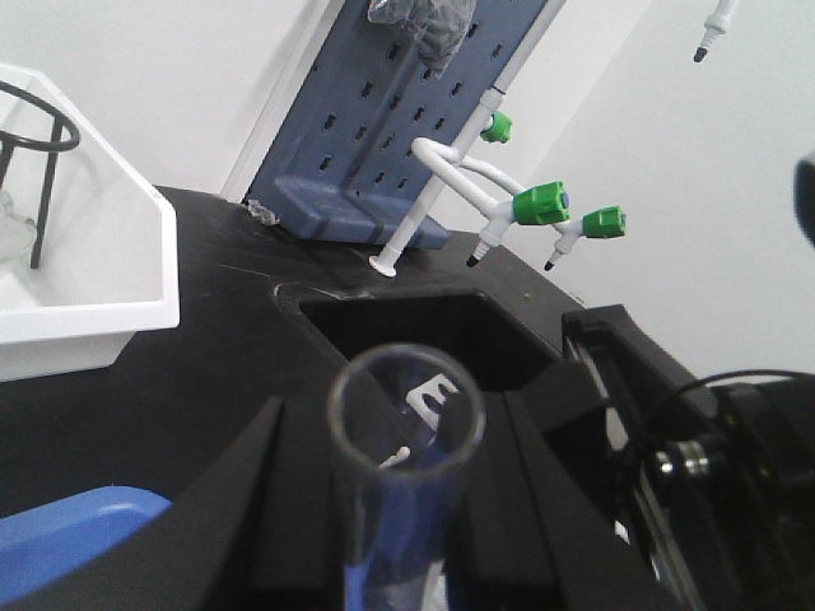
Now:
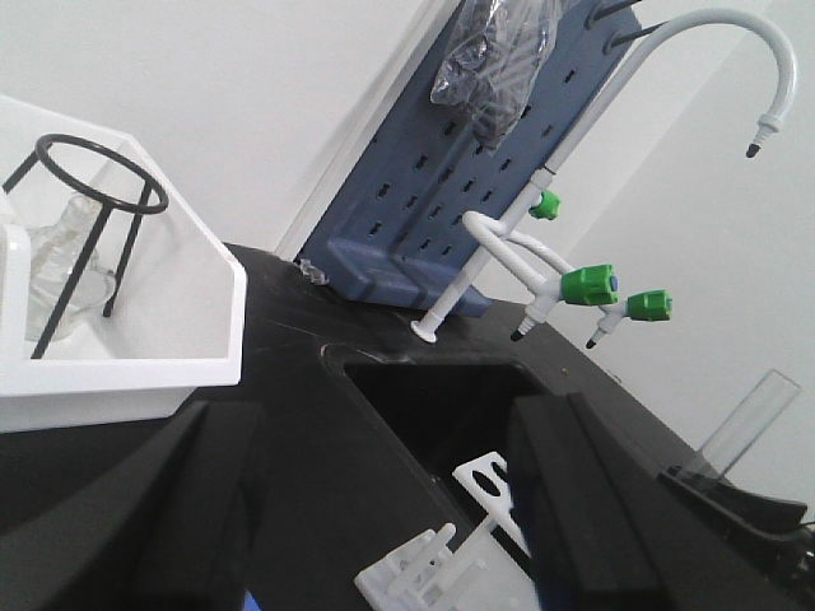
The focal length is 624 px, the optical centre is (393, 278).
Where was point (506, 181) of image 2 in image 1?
[458, 106]
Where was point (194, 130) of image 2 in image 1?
[115, 65]
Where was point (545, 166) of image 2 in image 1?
[494, 85]
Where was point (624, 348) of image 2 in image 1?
[584, 268]
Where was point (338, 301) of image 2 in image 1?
[291, 240]
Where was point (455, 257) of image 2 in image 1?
[411, 190]
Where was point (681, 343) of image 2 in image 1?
[640, 260]
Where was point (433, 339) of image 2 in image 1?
[393, 273]
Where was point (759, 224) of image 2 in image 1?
[713, 136]
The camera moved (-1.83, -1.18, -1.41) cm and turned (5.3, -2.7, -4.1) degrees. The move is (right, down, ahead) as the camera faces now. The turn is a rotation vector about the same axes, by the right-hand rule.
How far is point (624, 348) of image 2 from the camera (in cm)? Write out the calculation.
In image 1: (584, 268)
Lens distortion: small
Without the rotation = (584, 268) rotated by (-5.3, 2.7, 4.1) degrees = (616, 341)
Disparity in x = 616 - 624 = -8 px, too small to triangulate
Depth ~ 138.3 cm
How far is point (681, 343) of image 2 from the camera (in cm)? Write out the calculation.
In image 1: (640, 260)
Lens distortion: small
Without the rotation = (640, 260) rotated by (-5.3, 2.7, 4.1) degrees = (674, 337)
Disparity in x = 674 - 681 = -7 px, too small to triangulate
Depth ~ 131.4 cm
